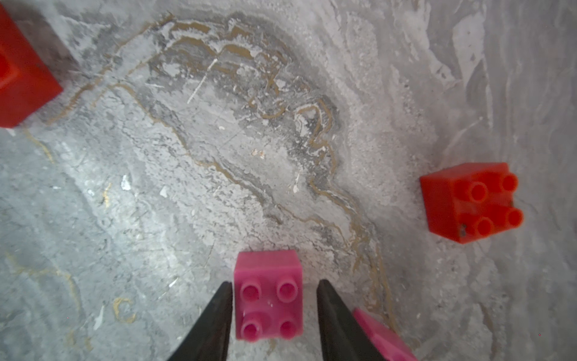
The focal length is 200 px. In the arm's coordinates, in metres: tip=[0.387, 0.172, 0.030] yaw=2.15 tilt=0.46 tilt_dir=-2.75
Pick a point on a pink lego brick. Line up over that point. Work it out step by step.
Pink lego brick: pixel (267, 272)
Going straight down, the gripper lands at: (278, 293)
Offset right in the picture ≈ -0.005 m
Offset up in the picture ≈ 0.010 m
Picture right, in the arm's axes = (cos(yaw), sin(yaw)) = (cos(2.15), sin(2.15)) = (-0.547, 0.837)
Picture up, in the arm's axes = (-sin(yaw), cos(yaw)) = (-0.837, -0.547)
Move = offset right * picture right + offset up * picture up = -0.005 * (-0.547, 0.837) + 0.010 * (-0.837, -0.547) = (-0.006, -0.010) m
New position = tip + move = (0.387, 0.172) + (-0.006, -0.010) = (0.381, 0.162) m
Length of the move = sqrt((-0.006)^2 + (-0.010)^2) = 0.012 m
Lined up already (within 0.02 m)? 0.012 < 0.02, so yes
